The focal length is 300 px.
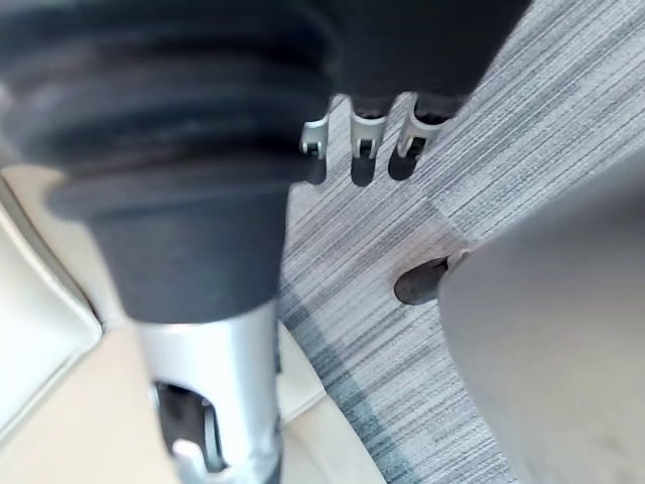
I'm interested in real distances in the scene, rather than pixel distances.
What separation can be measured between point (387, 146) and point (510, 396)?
1.844 feet

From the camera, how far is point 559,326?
0.094 metres

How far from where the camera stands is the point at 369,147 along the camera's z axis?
158mm

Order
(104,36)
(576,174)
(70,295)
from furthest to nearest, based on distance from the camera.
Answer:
(576,174)
(70,295)
(104,36)

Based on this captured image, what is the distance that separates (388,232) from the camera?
1.926 ft

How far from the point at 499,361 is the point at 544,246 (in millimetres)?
45

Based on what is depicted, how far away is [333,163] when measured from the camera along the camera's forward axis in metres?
0.643

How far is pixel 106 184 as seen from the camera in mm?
47

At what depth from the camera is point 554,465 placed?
3.79 inches

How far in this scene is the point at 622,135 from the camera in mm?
464

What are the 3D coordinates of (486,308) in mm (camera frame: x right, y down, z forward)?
(68, 22, 120)

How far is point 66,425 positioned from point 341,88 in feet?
1.442

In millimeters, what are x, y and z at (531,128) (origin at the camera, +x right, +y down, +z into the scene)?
(369, -211, 512)

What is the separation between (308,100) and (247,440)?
2.73 inches

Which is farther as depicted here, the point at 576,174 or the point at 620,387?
the point at 576,174

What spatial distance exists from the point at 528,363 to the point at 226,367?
10.0cm

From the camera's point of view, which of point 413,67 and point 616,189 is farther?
point 616,189

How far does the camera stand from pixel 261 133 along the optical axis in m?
0.054

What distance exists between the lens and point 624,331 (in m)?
0.081

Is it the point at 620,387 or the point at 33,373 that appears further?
the point at 33,373

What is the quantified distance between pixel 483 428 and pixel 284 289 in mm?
433

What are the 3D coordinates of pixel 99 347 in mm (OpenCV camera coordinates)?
(-232, 102, 328)

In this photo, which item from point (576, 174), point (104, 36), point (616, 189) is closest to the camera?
point (104, 36)
